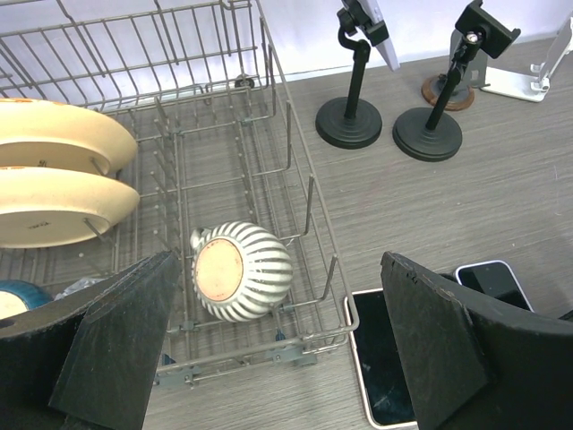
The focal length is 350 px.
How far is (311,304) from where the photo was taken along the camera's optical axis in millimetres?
444

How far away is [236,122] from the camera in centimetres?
59.5

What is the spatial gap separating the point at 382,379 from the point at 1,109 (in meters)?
0.471

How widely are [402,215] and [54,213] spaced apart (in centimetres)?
43.0

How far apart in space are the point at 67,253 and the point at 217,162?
0.249 meters

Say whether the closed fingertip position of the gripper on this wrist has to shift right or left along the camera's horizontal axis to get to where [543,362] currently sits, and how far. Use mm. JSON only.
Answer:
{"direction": "right", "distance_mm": 47}

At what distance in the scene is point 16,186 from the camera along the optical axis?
11.62 inches

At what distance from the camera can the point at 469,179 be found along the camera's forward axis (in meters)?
0.541

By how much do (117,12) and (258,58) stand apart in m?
0.232

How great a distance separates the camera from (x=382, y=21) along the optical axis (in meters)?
0.397

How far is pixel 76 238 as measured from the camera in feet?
1.382

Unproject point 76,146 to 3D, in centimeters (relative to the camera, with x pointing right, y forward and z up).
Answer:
(-22.8, 37.8, 7.6)

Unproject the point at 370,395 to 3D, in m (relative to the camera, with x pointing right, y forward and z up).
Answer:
(0.090, 0.380, -0.195)

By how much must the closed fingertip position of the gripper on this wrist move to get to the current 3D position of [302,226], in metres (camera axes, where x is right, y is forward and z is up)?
(0.025, 0.353, 0.005)

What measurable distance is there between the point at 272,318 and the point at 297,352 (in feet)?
0.349

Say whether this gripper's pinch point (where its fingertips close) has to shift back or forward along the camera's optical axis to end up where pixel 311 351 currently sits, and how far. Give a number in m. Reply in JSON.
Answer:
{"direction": "forward", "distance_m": 0.172}

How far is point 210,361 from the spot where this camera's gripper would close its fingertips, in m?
0.149

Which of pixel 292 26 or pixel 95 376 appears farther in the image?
pixel 292 26

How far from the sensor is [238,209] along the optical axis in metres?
0.516

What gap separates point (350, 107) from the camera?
565 mm

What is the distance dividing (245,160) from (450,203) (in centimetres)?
31.9

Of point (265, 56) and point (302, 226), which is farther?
point (265, 56)

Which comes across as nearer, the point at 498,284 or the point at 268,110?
the point at 498,284

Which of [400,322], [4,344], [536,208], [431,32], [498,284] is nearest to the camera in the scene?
[4,344]

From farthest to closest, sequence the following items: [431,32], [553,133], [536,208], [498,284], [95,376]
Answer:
[431,32], [553,133], [536,208], [498,284], [95,376]

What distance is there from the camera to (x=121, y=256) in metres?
0.476

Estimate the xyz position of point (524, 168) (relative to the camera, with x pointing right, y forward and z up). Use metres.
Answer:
(0.375, 0.551, 0.076)
